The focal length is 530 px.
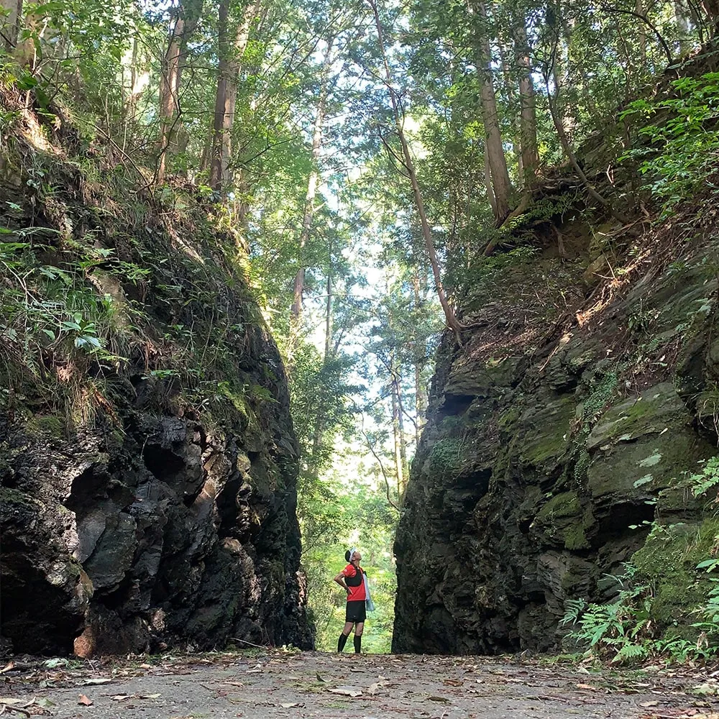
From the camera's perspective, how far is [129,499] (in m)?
5.80

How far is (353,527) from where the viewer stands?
2227cm

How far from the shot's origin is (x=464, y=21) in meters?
9.61

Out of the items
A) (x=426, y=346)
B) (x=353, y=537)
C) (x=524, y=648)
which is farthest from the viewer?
(x=353, y=537)

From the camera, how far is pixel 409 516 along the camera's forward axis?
1381 cm

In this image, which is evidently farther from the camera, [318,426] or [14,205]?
[318,426]

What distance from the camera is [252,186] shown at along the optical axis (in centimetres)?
1559

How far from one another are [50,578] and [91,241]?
419cm

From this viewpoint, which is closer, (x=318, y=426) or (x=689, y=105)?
(x=689, y=105)

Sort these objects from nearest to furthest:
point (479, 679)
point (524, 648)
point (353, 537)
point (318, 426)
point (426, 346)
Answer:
point (479, 679) → point (524, 648) → point (318, 426) → point (426, 346) → point (353, 537)

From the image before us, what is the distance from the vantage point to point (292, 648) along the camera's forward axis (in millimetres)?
8195

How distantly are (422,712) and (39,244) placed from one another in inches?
228

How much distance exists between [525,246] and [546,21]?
454 centimetres

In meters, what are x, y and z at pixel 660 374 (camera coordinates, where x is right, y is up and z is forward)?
(3.66, -0.18, 6.46)

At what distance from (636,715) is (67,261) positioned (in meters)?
6.78

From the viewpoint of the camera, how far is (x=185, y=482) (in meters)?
6.96

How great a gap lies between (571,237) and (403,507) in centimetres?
817

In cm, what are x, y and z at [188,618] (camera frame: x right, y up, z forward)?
(-223, -338, 693)

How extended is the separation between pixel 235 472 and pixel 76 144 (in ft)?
17.4

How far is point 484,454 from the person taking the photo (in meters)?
10.4

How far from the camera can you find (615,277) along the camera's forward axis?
29.5 feet

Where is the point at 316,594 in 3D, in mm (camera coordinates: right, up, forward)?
(-1840, -10130, 22891)

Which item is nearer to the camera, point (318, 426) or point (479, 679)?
point (479, 679)
